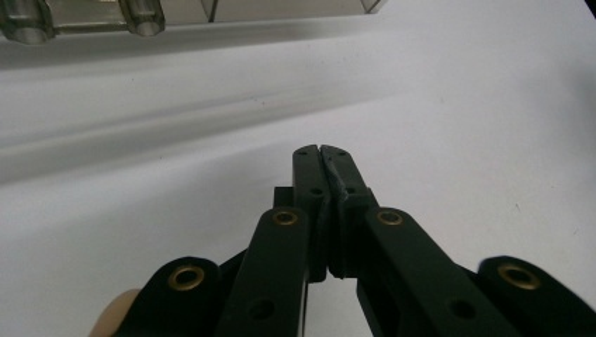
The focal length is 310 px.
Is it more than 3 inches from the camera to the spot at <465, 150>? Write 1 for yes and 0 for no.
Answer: 1
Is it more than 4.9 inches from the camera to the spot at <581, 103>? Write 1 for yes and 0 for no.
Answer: 1
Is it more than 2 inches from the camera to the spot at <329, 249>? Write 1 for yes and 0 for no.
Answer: 1
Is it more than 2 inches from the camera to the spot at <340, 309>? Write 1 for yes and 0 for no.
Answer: 1
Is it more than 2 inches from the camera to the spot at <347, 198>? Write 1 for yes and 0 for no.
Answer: 1
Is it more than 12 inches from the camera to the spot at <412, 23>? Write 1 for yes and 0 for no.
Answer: 0
